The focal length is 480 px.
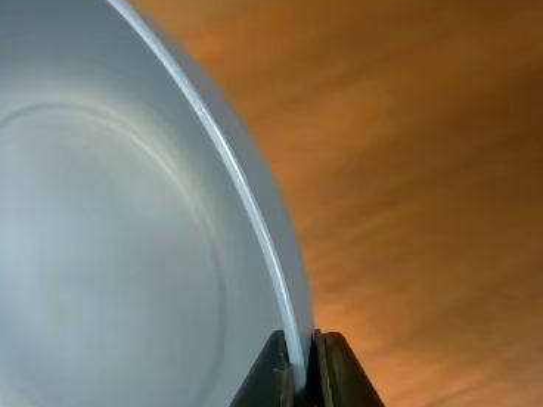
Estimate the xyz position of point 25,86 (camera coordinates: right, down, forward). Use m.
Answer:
(-0.079, -0.038, 0.160)

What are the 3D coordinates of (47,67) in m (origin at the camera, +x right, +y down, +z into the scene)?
(-0.070, -0.043, 0.155)

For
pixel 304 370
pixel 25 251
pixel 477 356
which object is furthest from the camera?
pixel 477 356

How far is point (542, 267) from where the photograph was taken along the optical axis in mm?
339

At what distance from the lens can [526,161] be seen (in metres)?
0.362

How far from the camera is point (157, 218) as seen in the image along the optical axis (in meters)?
0.155

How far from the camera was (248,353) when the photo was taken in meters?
0.143

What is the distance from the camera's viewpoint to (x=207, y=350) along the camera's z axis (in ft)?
0.504

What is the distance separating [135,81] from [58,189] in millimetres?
50

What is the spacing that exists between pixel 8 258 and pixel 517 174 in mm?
342

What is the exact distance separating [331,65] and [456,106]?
4.59 inches

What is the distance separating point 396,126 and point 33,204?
0.298m

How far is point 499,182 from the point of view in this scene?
36.2 centimetres

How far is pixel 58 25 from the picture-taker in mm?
146

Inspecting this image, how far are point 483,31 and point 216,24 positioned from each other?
0.821ft

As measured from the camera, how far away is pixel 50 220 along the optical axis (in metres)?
0.170

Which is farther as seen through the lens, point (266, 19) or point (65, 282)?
point (266, 19)

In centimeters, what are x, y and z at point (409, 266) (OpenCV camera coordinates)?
(10.6, 4.8, 36.2)

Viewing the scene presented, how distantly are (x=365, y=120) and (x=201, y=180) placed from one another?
28.5 centimetres

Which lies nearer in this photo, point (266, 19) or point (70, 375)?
point (70, 375)

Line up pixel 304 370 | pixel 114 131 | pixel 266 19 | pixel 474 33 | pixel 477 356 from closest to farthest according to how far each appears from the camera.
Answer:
pixel 304 370 → pixel 114 131 → pixel 477 356 → pixel 474 33 → pixel 266 19

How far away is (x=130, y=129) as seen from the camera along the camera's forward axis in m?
0.152

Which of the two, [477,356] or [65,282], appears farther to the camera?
[477,356]
